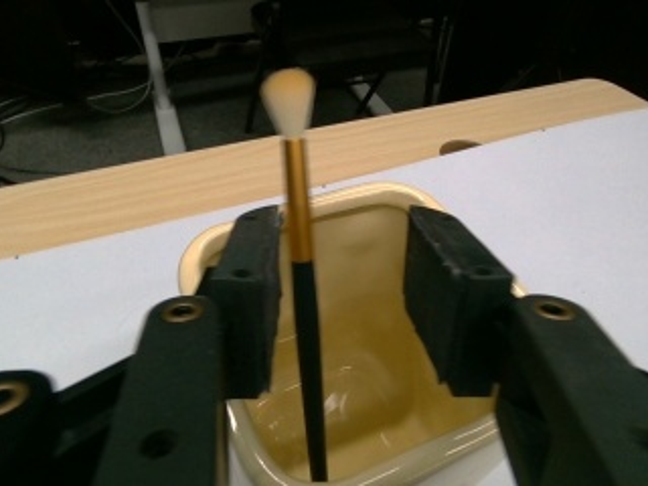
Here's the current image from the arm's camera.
Question: Check whether the distance from the camera to the cream cup at pixel (363, 217) exceeds 9 cm. Answer yes or no.
Answer: yes

Question: In this picture, how far from the camera is the spot at pixel (77, 325)?
Answer: about 22.5 cm

Question: What distance separates the spot at pixel (77, 104) from the camera?
Answer: about 152.8 cm

Question: From the camera, how far is the spot at pixel (288, 458)?
Answer: about 18.2 cm

Question: Pick the farther one: the spot at pixel (448, 156) or the spot at pixel (120, 116).
Answer: the spot at pixel (120, 116)

Question: How far are the spot at pixel (120, 116) and the cream cup at pixel (363, 217) from each other?
Answer: about 161.4 cm

Question: For the spot at pixel (203, 193) and the spot at pixel (355, 248), which is farther from the camera?
Answer: the spot at pixel (203, 193)

Question: If you stretched a string from the spot at pixel (355, 248) straight to the spot at pixel (77, 325), how long would it be?
Answer: about 16.2 cm

